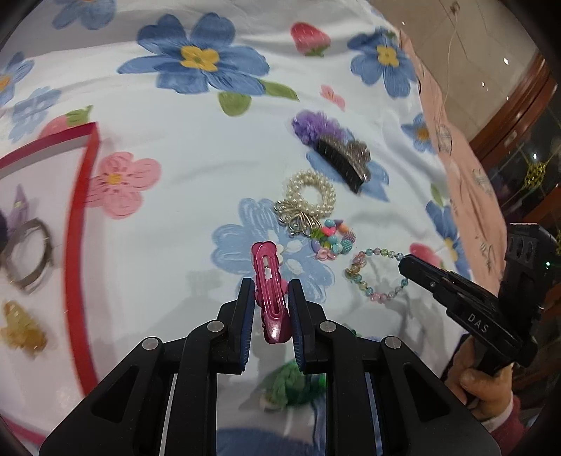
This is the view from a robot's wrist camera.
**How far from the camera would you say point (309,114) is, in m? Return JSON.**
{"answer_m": 0.288}

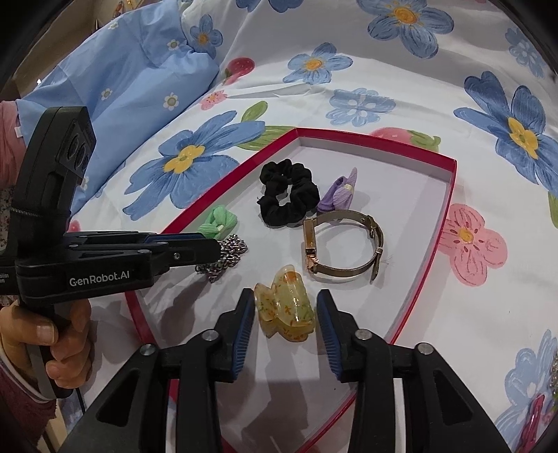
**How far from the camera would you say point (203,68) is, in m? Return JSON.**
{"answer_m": 0.442}

